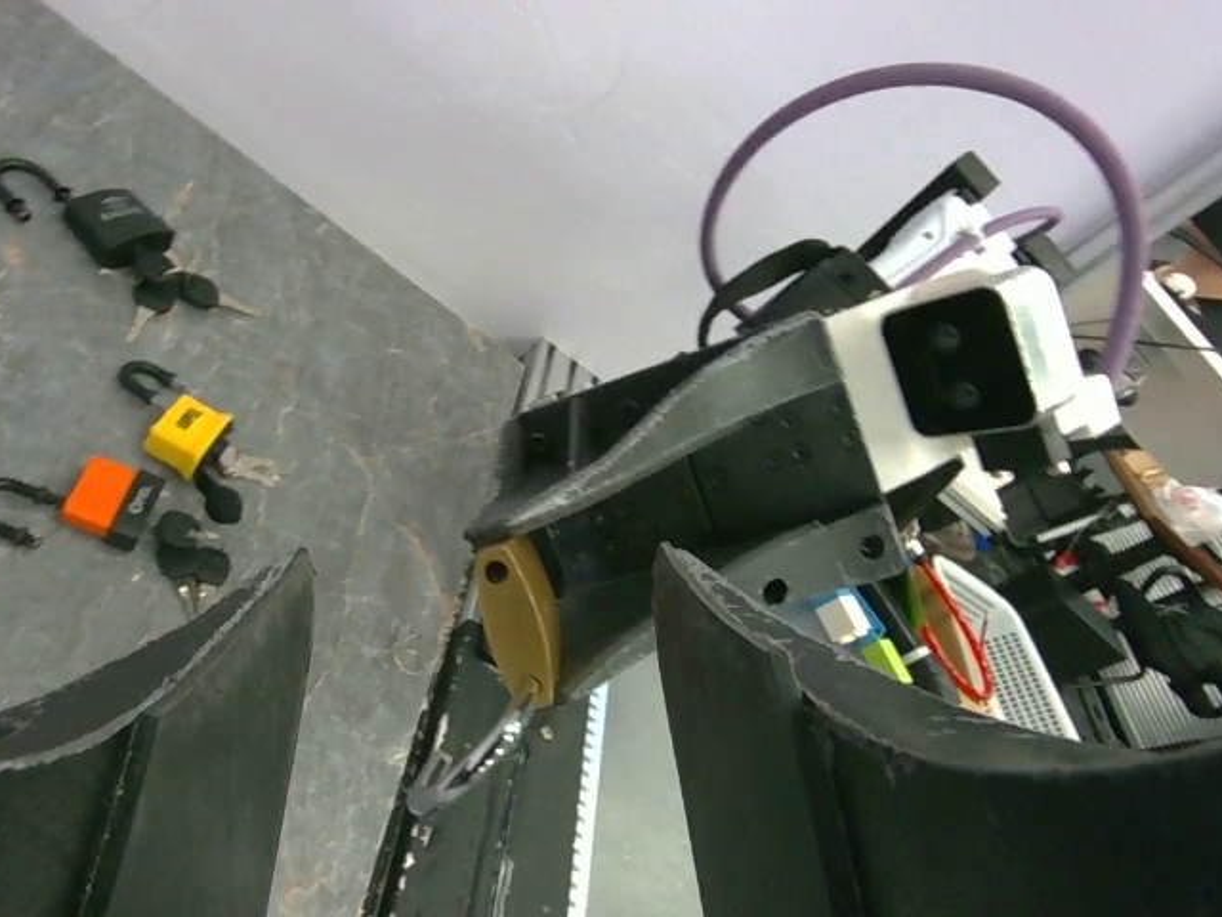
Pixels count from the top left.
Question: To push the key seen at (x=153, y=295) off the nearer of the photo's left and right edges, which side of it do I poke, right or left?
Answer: right

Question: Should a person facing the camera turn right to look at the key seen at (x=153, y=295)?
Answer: yes

